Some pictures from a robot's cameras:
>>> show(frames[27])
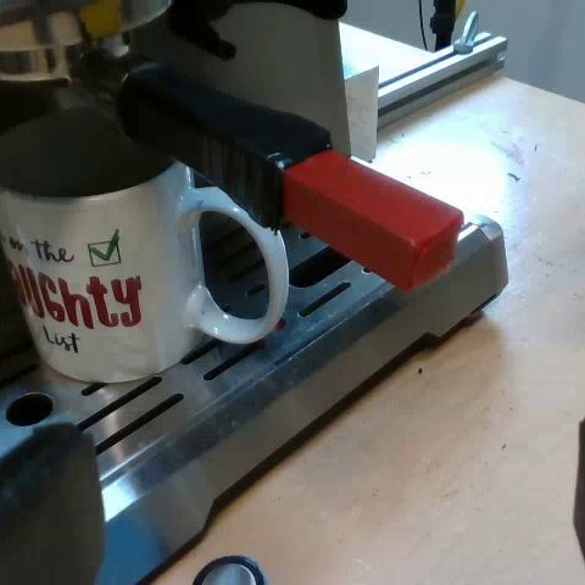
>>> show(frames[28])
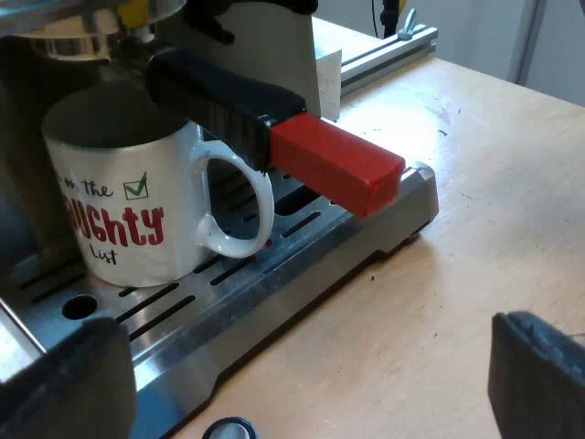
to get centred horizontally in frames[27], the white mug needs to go right.
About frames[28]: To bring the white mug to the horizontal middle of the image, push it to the right.
